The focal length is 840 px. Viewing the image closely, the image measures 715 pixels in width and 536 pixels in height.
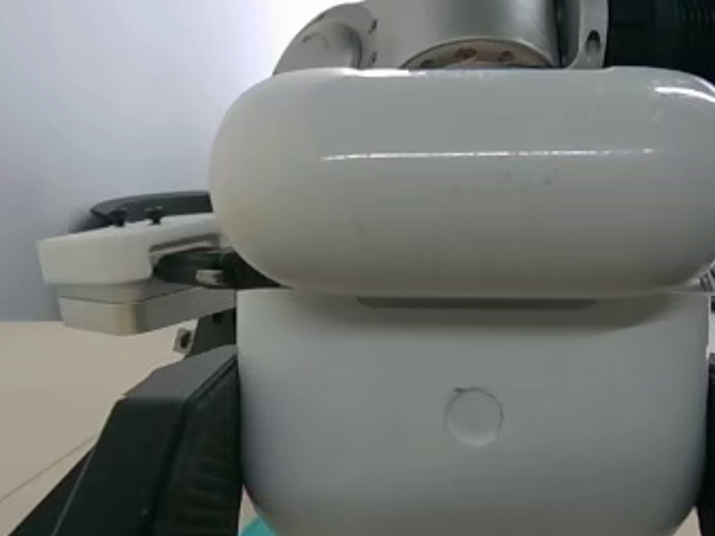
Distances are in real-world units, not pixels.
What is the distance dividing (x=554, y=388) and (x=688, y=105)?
3.0 cm

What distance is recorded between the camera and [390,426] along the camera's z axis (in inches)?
3.29

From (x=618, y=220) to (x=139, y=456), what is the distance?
0.05 metres

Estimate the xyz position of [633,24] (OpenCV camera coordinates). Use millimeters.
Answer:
(85, -75, 258)

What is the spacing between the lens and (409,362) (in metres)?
0.08

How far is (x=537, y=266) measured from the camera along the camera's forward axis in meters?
0.08

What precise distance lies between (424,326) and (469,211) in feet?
0.05

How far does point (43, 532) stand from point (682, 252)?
6.0cm

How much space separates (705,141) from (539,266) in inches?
0.73

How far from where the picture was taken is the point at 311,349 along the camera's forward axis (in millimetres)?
86

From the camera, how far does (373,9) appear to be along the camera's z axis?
0.27 m

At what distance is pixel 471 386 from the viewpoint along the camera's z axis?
8.3 cm

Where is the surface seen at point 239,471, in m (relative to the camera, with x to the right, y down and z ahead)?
(-0.013, 0.022, 0.089)

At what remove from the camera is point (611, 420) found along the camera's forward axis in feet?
0.26

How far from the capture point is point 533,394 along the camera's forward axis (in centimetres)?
8.2

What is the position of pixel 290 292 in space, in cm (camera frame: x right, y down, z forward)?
(-0.7, 0.3, 8.8)

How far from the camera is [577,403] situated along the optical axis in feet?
0.27
